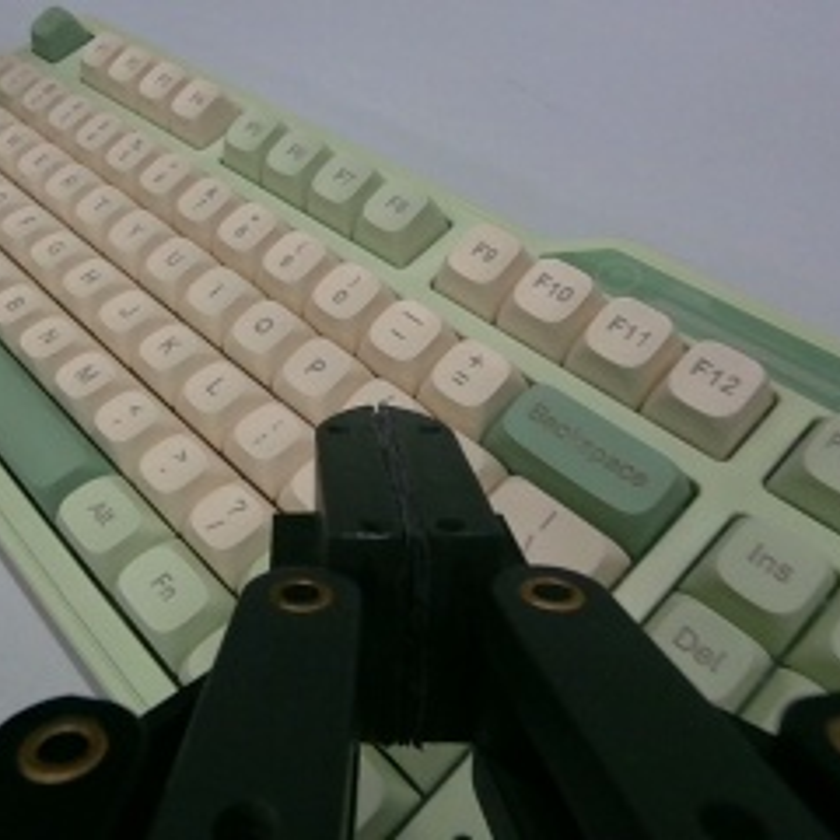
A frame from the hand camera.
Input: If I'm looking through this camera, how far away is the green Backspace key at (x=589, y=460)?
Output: 14 centimetres
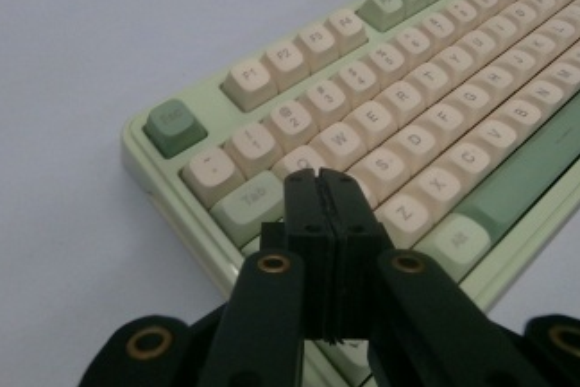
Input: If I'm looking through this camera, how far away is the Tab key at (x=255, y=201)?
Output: 14 centimetres
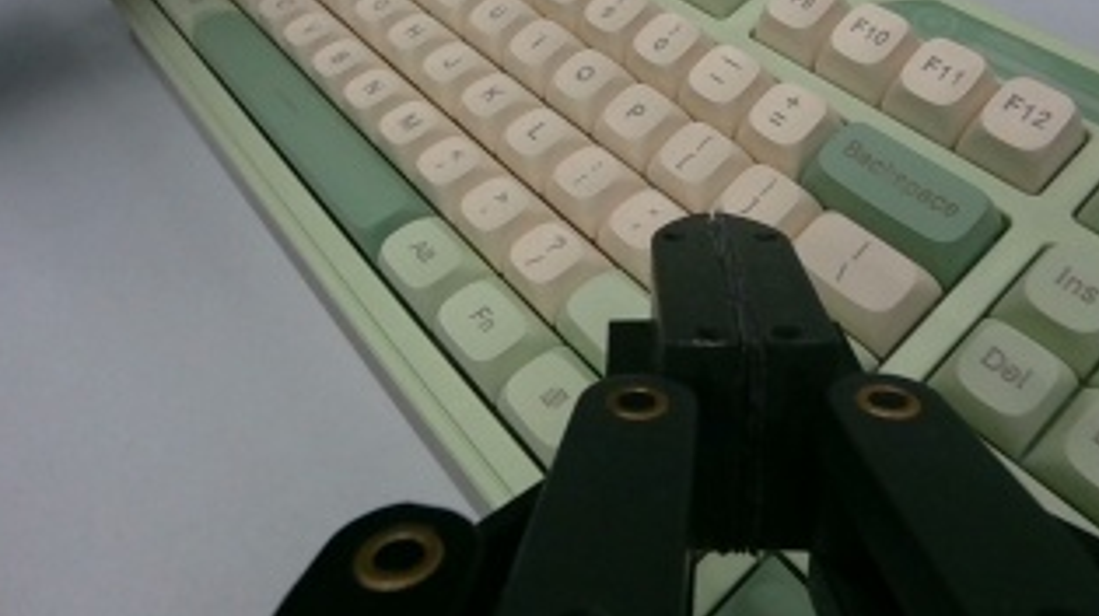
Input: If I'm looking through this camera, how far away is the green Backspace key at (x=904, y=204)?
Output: 14 centimetres
